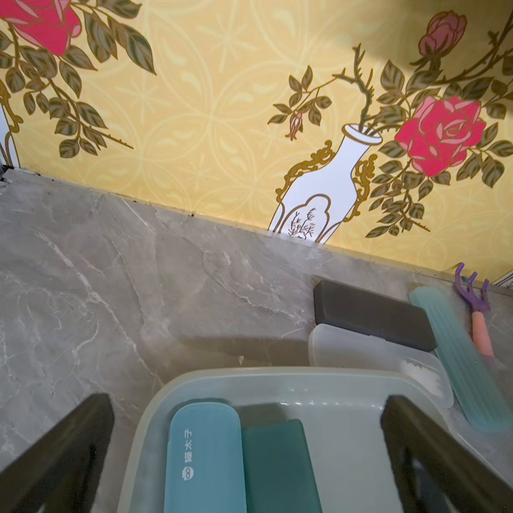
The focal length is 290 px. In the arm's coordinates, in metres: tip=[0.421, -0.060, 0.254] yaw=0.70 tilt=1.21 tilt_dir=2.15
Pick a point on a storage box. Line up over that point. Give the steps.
Storage box: at (273, 381)
Going straight down, the gripper lands at: (170, 478)
Offset right in the picture ~ 0.097 m
Offset up in the picture ~ 0.080 m
Picture right, in the arm's axes = (cos(yaw), sin(yaw)) = (cos(0.70), sin(0.70)) = (0.765, 0.644)
Picture up, in the arm's axes = (-sin(yaw), cos(yaw)) = (-0.644, 0.765)
Move = offset right * picture right + offset up * picture up = 0.097 * (0.765, 0.644) + 0.080 * (-0.644, 0.765) = (0.023, 0.124) m
Goal = tip + move = (0.421, -0.060) + (0.023, 0.124) = (0.444, 0.064) m
Distance to move = sqrt(0.023**2 + 0.124**2) = 0.126 m
Lined up before the move (within 0.02 m)? 0.126 >= 0.02, so no
